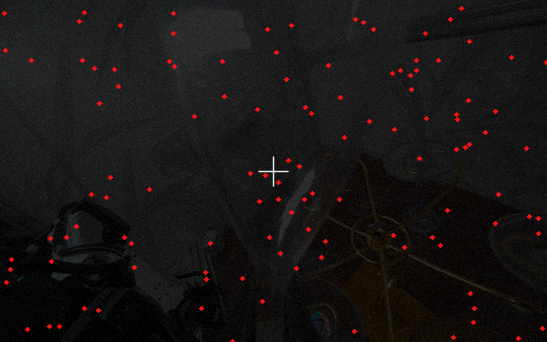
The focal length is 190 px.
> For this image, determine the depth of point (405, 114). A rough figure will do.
It's about 0.58m away.
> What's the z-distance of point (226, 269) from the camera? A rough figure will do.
Close to 0.67m.
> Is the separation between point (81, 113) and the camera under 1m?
Yes.
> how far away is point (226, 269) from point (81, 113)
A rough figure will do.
Looks like 0.62m.
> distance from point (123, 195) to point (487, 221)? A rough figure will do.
It's about 1.02m.
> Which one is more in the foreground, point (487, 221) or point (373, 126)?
Point (487, 221) is in front.
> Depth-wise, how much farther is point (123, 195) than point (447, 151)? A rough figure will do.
Close to 0.44m.
